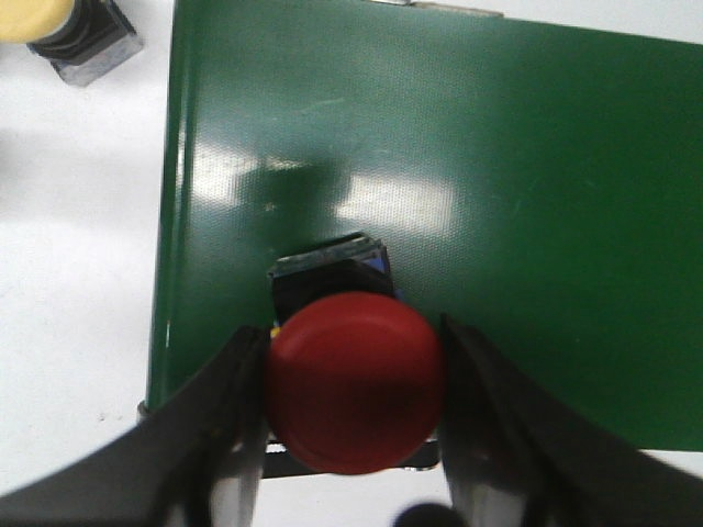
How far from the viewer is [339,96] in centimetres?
18.4

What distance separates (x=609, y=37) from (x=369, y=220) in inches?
4.10

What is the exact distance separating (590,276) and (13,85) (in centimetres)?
25.5

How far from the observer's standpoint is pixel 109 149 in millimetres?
246

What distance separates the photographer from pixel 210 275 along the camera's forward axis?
0.186m

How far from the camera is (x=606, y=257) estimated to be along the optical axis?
0.644ft

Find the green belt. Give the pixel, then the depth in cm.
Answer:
(495, 165), 19.0 cm

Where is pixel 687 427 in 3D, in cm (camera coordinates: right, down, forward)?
(12.6, 7.1, 20.4)

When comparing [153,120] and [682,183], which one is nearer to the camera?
[682,183]

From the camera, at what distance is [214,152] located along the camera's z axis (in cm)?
18.2

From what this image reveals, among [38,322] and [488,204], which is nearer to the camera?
[488,204]

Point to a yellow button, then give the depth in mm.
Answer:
(33, 18), 175 mm

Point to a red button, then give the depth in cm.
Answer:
(355, 378), 11.4 cm

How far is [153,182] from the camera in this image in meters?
0.248

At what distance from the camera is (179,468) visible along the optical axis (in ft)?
0.217

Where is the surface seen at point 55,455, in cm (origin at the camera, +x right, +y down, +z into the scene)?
(-14.0, 10.2, 25.6)

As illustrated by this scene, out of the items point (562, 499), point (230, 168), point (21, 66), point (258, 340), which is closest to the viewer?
point (562, 499)

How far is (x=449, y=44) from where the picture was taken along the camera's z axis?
0.606ft

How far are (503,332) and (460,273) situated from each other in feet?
0.088

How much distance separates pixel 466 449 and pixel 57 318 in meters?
0.216
